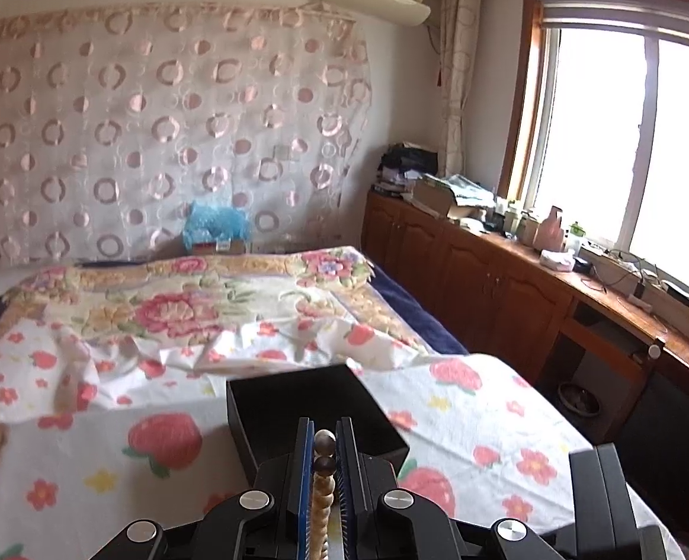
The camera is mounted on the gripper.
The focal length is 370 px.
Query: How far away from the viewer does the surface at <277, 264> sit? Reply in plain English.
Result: Judging by eye, the surface at <277, 264> is 1.43 m from the camera.
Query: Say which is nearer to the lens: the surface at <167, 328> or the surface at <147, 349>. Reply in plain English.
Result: From the camera's viewpoint, the closer of the surface at <167, 328> and the surface at <147, 349> is the surface at <147, 349>.
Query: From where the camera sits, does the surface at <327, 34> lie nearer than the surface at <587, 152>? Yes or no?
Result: No
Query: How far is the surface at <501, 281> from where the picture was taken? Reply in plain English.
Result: The camera sees the surface at <501, 281> at a depth of 1.50 m.
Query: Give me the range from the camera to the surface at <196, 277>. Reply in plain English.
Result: The image puts the surface at <196, 277> at a depth of 1.25 m.
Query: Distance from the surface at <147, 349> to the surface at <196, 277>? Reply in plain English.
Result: The surface at <147, 349> lies at a distance from the surface at <196, 277> of about 0.48 m.
